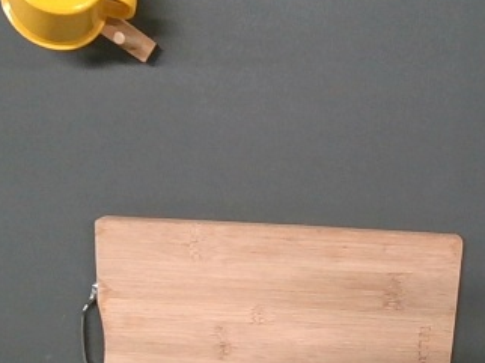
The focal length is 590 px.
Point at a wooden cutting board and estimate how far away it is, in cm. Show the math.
Location: (265, 344)
Endpoints: (104, 336), (450, 355)
Size in pixels = √((450 − 104)² + (355 − 336)²) = 347 px
True size ≈ 32.4 cm
Depth = focal length × true size / size in pixels = 590 × 32.4 / 347 = 55.1 cm
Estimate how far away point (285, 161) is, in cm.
51.8
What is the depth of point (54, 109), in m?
0.52
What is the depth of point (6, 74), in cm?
51.0
